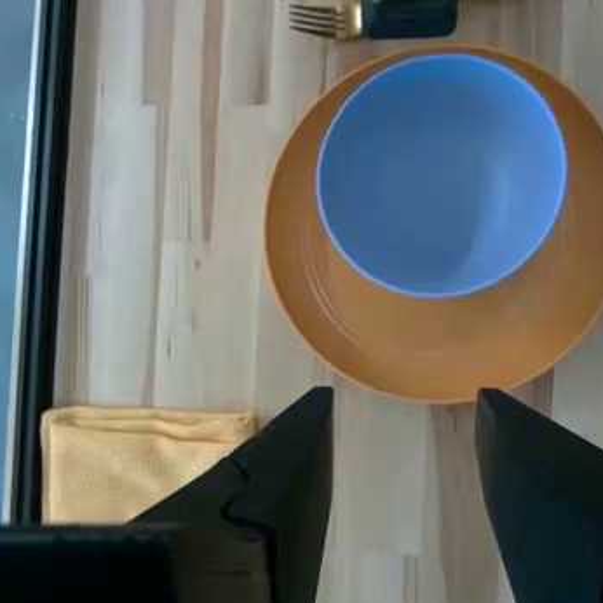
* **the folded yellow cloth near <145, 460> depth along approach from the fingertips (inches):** 10.9
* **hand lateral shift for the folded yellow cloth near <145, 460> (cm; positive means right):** -18.1
